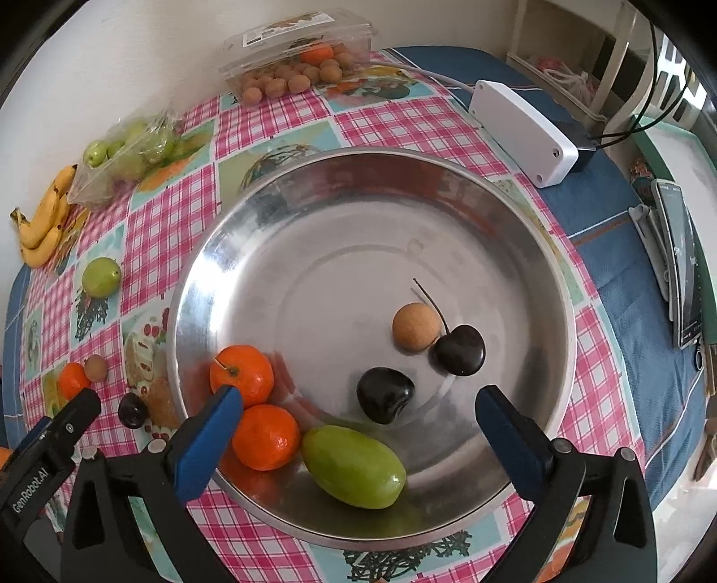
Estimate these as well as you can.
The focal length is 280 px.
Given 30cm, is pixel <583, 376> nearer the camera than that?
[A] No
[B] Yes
B

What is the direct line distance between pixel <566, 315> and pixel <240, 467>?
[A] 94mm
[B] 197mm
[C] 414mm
B

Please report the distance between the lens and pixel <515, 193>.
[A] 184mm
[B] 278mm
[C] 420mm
A

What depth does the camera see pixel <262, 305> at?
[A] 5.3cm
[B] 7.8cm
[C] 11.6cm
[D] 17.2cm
D

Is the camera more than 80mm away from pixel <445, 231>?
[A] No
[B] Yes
B

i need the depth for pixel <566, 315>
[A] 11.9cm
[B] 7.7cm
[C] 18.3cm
A

